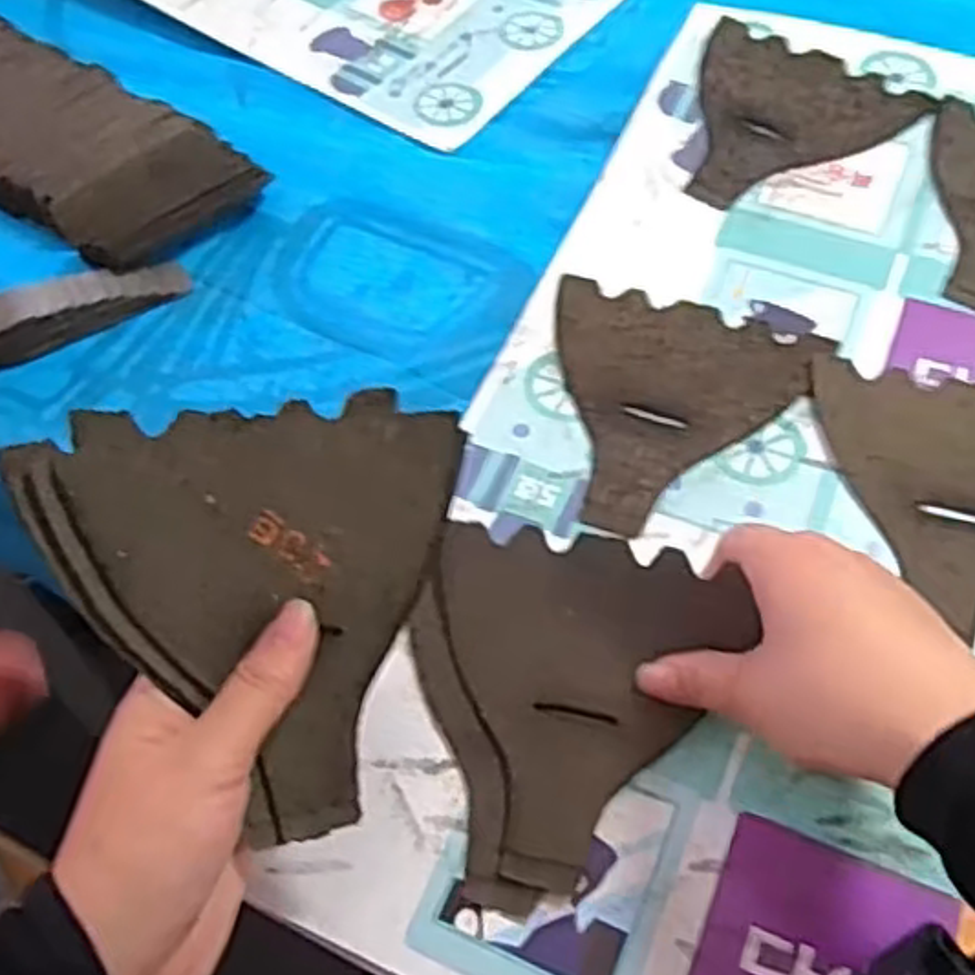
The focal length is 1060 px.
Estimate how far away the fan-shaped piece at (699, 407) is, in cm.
45.9
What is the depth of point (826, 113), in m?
0.55
